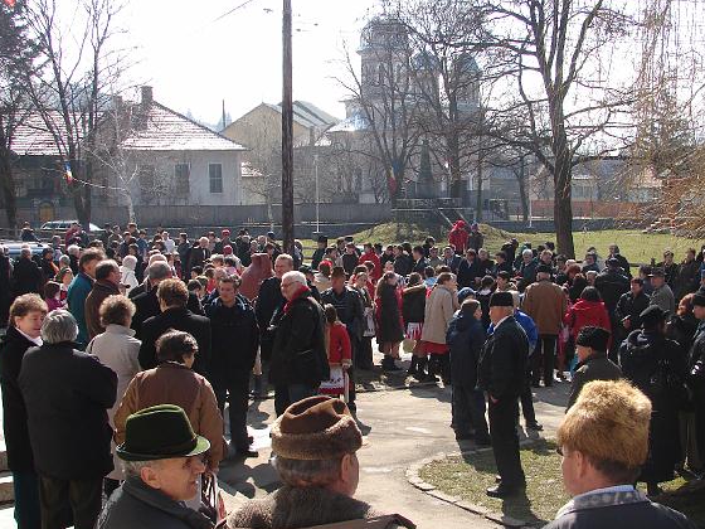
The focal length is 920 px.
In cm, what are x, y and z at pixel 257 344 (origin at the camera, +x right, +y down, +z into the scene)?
(-99, 83, 953)

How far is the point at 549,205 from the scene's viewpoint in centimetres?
6666

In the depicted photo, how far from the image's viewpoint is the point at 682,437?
9123 mm

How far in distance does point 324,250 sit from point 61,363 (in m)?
16.0

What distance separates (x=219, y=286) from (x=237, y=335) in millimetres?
530

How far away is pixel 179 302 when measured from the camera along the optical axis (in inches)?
302

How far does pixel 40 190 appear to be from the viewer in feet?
169

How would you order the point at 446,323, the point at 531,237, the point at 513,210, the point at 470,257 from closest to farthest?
the point at 446,323 → the point at 470,257 → the point at 531,237 → the point at 513,210

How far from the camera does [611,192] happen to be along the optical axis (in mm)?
8035

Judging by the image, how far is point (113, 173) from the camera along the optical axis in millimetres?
48746

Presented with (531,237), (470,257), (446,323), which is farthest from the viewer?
(531,237)

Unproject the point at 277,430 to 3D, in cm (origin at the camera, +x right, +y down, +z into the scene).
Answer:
(-24, 54, 297)

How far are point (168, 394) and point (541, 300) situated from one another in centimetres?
901

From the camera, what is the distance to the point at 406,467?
9454mm

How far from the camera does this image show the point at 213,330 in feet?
30.7

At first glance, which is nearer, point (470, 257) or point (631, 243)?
point (631, 243)

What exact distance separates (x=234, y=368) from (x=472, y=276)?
9.97 metres

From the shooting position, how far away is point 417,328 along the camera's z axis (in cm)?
1485

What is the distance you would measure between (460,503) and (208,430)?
122 inches

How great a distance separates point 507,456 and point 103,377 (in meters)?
3.95

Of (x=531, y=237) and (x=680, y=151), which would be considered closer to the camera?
(x=680, y=151)

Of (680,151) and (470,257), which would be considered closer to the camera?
(680,151)

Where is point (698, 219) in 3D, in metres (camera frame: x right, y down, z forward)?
(2.39, -0.31, 6.35)
